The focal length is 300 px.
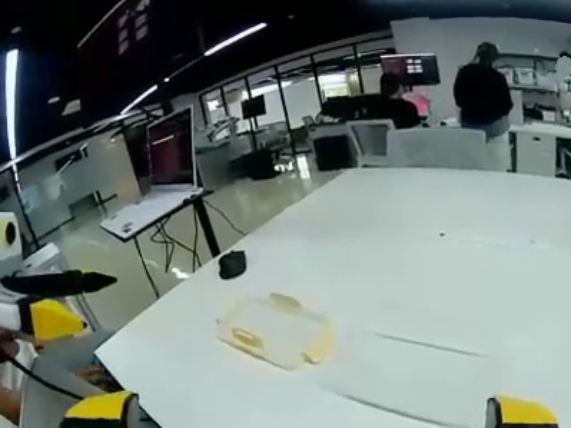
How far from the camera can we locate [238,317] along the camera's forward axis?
0.486m

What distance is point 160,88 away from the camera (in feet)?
2.753

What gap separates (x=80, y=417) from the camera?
69mm

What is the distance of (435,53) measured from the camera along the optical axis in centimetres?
382.5

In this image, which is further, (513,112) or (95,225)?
(95,225)

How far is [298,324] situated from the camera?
0.436 m

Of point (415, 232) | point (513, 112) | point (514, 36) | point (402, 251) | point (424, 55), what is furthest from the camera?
point (514, 36)

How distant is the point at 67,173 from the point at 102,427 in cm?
587.7

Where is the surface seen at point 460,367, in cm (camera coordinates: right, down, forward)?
(20.7, 17.8, 28.0)

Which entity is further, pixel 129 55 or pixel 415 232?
pixel 129 55

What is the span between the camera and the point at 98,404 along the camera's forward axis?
0.081 m

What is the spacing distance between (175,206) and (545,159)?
283.6 centimetres

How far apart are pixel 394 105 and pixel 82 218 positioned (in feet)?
16.988

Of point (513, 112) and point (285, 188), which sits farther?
point (285, 188)

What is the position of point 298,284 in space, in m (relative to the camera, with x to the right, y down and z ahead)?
(0.023, 0.129, 0.544)

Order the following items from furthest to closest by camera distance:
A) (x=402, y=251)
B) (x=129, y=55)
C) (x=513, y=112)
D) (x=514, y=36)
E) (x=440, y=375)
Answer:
(x=514, y=36)
(x=513, y=112)
(x=129, y=55)
(x=402, y=251)
(x=440, y=375)

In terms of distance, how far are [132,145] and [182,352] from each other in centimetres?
526.8

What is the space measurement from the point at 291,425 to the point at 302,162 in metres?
5.040

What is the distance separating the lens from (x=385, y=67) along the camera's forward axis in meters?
2.651

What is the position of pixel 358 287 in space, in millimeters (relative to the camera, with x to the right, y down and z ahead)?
(124, 124, 493)

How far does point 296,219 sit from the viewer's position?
86.2cm

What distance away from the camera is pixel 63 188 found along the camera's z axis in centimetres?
435.2

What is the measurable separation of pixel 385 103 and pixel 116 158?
4.846 m
